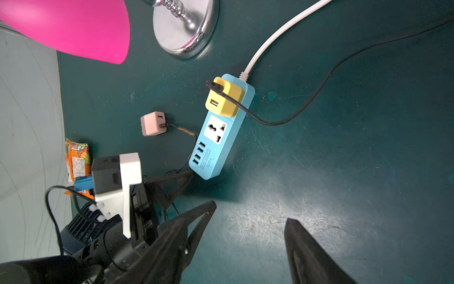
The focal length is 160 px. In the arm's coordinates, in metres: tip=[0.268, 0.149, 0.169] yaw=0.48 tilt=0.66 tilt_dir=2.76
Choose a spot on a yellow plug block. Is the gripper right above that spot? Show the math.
Yellow plug block: at (218, 104)
Going straight down, the gripper lands at: (280, 178)
Gap right in the picture ≈ -0.066 m
Gap up in the picture ≈ 0.095 m
Picture right, in the arm's axes = (cos(yaw), sin(yaw)) = (cos(0.48), sin(0.48)) = (0.887, 0.462)
Picture up, in the arm's axes = (-sin(yaw), cos(yaw)) = (-0.462, 0.887)
Move = gap right * picture right + gap up * picture up = -0.066 * (0.887, 0.462) + 0.095 * (-0.462, 0.887) = (-0.102, 0.054) m
New position = tip + move = (0.268, 0.149) + (-0.102, 0.054) = (0.166, 0.203) m
Distance to move = sqrt((-0.102)^2 + 0.054^2) = 0.115 m
Lined up (within 0.02 m)? 0.115 >= 0.02, so no
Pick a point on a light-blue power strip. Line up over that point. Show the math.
Light-blue power strip: at (210, 153)
Going straight down, the gripper lands at: (280, 178)
Gap right in the picture ≈ -0.105 m
Gap up in the picture ≈ 0.033 m
Picture right, in the arm's axes = (cos(yaw), sin(yaw)) = (cos(0.48), sin(0.48)) = (0.887, 0.462)
Picture up, in the arm's axes = (-sin(yaw), cos(yaw)) = (-0.462, 0.887)
Move = gap right * picture right + gap up * picture up = -0.105 * (0.887, 0.462) + 0.033 * (-0.462, 0.887) = (-0.108, -0.019) m
New position = tip + move = (0.268, 0.149) + (-0.108, -0.019) = (0.160, 0.130) m
Distance to move = sqrt((-0.108)^2 + (-0.019)^2) = 0.110 m
Lined up before the move (within 0.02 m)? 0.110 >= 0.02, so no
